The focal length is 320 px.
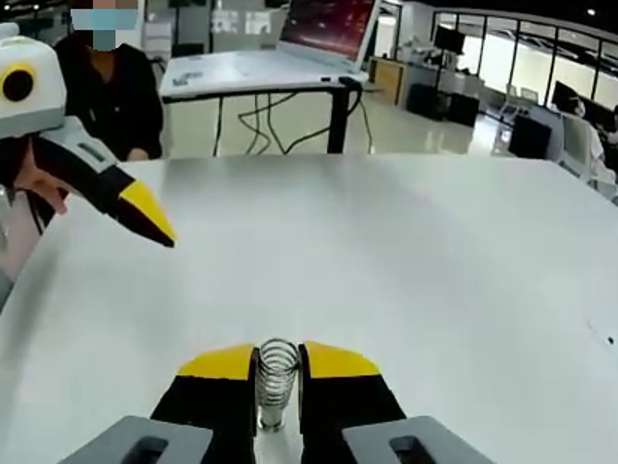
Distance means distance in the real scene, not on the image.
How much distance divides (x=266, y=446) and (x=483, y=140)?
15.904 ft

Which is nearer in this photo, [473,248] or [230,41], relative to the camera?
[473,248]

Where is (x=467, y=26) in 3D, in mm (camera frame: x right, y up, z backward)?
(3207, 3792, -4615)

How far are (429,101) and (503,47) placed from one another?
6.897 ft

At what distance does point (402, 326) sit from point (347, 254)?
0.327 ft

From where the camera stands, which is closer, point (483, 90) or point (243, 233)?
point (243, 233)

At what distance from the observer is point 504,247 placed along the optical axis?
1.184 feet

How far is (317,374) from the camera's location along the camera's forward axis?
3.51 inches

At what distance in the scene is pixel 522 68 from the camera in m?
4.040

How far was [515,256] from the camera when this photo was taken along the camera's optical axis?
1.134 ft

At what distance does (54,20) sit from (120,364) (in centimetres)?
615.2

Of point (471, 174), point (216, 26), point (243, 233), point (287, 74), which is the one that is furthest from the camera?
point (216, 26)

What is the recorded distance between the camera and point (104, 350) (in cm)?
18.3

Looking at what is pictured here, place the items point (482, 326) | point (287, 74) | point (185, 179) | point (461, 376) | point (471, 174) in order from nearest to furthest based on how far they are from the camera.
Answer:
1. point (461, 376)
2. point (482, 326)
3. point (287, 74)
4. point (185, 179)
5. point (471, 174)

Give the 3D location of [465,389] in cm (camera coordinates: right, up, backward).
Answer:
(12.0, -11.8, -19.6)

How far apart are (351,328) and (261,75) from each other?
299 mm

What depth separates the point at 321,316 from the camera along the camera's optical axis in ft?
0.816

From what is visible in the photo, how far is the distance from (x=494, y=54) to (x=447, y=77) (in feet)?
4.444

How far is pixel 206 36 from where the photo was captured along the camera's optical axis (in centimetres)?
446.3

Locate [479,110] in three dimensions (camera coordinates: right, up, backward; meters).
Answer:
(3.063, 2.029, -4.727)

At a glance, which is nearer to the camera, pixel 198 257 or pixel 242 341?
pixel 242 341

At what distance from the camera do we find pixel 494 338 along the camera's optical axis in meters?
0.238

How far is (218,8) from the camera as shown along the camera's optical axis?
4256mm
